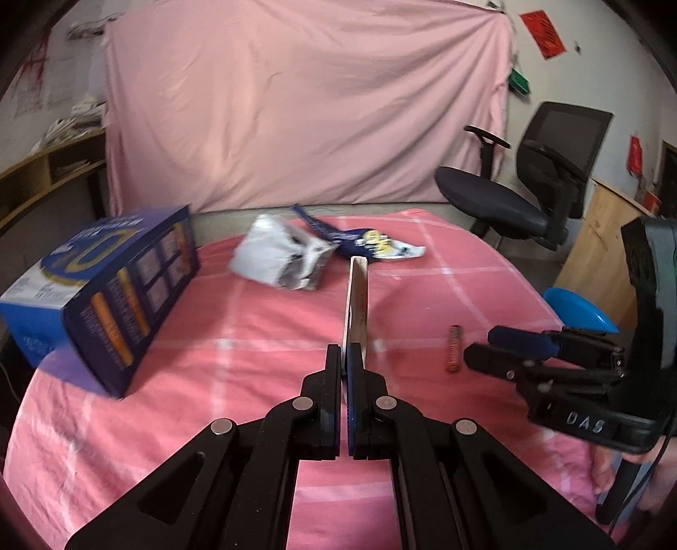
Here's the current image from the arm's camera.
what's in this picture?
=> A black gripper holds a thin flat item over a table with a box, crumpled packaging and a second gripper to the right, with a chair and a hanging sheet behind.
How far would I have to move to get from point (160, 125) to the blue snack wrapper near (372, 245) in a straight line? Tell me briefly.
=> About 44.8 in, straight-line.
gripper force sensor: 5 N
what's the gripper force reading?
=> The gripper force reads 5 N.
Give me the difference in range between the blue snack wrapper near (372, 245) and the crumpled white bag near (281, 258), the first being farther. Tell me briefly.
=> Around 2.6 in, I think.
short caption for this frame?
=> Gripper over a cluttered cloth-covered table
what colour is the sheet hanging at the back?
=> The hanging sheet is pink.
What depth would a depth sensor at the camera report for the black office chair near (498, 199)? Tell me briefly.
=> Depth: 24.4 in.
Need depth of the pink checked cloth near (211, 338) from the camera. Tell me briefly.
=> Looks like 6.4 in.
